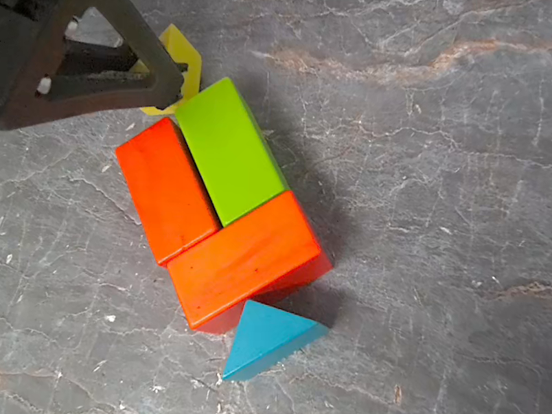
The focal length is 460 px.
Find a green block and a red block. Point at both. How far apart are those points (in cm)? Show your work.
Green block: pixel (226, 143), depth ≈ 20.1 cm
Red block: pixel (171, 198), depth ≈ 20.0 cm
Difference in the image plane ≈ 3.2 cm
Depth difference = 20.1 − 20.0 = 0.1 cm
Straight-line distance = √(difference in the image plane² + depth difference²) = √(3.2² + 0.1²) = 3.2 cm
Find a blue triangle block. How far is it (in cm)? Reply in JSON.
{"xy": [276, 332], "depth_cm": 17.5}
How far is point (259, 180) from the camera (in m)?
0.193
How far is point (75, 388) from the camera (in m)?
0.218
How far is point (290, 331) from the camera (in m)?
0.175
